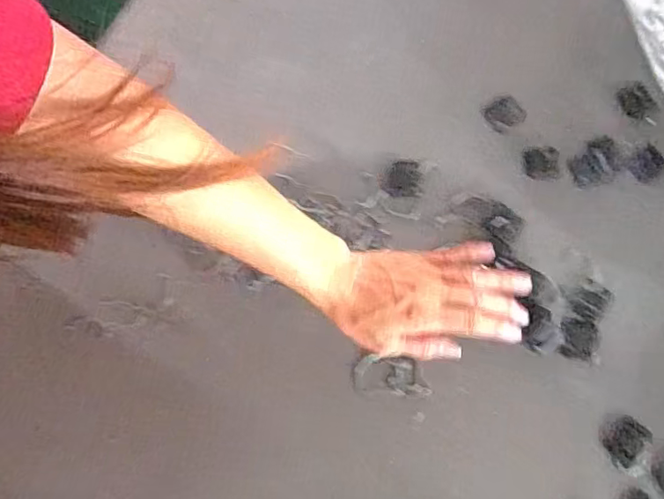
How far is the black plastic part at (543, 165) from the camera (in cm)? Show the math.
Endpoints: (522, 163), (559, 163)
Physical span ≈ 3.6 cm
Span in pixels = 559 - 522 = 37 px
Focal length ≈ 540 px
Depth = focal length * physical span / span in pixels = 540 * 3.6 / 37 = 52.5 cm
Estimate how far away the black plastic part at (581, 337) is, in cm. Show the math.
Endpoints: (578, 318), (578, 361)
Physical span ≈ 3.8 cm
Span in pixels = 361 - 318 = 43 px
Depth = focal length * physical span / span in pixels = 540 * 3.8 / 43 = 47.7 cm
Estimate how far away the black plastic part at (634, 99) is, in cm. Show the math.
Endpoints: (616, 102), (656, 102)
Physical span ≈ 4.0 cm
Span in pixels = 656 - 616 = 40 px
Depth = focal length * physical span / span in pixels = 540 * 4.0 / 40 = 54.0 cm
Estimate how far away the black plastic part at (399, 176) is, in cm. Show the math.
Endpoints: (381, 178), (423, 178)
Physical span ≈ 4.0 cm
Span in pixels = 423 - 381 = 42 px
Depth = focal length * physical span / span in pixels = 540 * 4.0 / 42 = 51.4 cm
